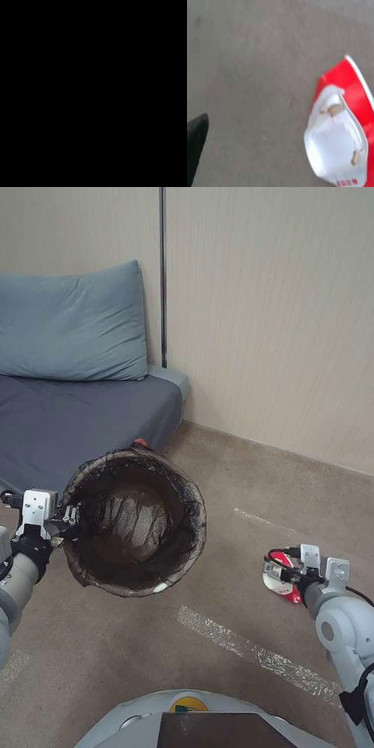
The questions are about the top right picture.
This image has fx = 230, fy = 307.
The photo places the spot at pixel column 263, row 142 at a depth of 372 mm.
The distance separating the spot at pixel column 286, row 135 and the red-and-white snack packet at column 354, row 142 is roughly 111 mm.
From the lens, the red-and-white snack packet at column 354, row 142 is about 314 mm away.
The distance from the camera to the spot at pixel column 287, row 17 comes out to 464 mm.
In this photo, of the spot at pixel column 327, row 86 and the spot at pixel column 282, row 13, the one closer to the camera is the spot at pixel column 327, row 86.
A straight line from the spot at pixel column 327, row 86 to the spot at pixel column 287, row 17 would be 154 mm long.
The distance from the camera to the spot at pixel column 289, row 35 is 447 mm.
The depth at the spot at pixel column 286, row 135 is 372 mm.
